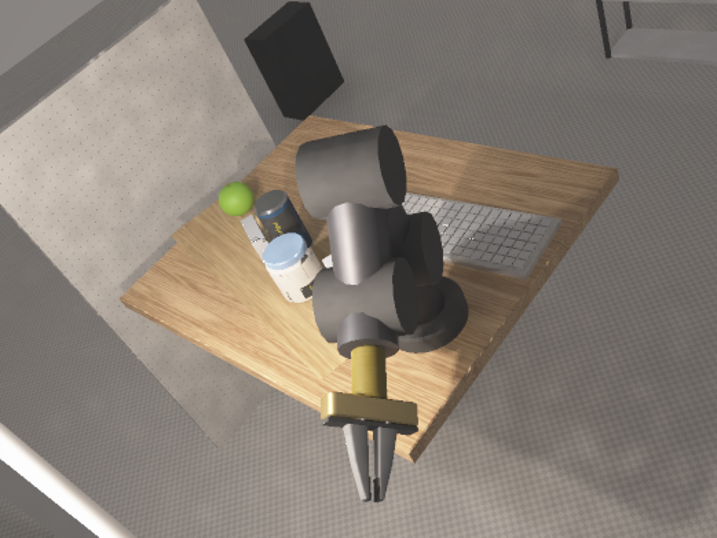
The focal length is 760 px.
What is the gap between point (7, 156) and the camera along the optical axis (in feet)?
5.064

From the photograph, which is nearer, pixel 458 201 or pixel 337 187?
pixel 337 187

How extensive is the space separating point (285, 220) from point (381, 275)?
1.449 ft

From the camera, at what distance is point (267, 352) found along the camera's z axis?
4.184ft

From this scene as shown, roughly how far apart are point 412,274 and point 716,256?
1301mm

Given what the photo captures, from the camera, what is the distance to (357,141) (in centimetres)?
93.3

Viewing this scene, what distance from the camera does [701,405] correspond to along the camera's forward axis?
1.726m

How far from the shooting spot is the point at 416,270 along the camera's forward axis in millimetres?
1042

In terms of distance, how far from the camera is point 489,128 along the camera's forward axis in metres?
2.765

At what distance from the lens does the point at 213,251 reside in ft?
5.049

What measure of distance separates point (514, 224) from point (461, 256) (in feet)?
0.331

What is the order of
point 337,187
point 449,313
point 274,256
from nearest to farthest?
point 337,187 → point 449,313 → point 274,256

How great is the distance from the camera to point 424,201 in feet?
4.513

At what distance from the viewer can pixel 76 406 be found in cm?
252.6

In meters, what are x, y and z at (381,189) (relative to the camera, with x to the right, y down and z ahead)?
(0.028, -0.097, 0.923)

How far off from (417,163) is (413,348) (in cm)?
48.3

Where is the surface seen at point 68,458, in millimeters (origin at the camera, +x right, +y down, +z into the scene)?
(-893, 584, 2367)

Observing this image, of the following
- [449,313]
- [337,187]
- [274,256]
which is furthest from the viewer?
[274,256]

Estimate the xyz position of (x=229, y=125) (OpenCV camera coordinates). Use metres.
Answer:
(-0.324, -0.358, 1.909)

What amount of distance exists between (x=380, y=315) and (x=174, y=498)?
4.539ft

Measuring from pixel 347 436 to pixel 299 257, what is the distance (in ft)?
1.399

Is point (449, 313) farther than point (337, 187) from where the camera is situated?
Yes

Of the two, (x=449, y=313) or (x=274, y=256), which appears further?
(x=274, y=256)
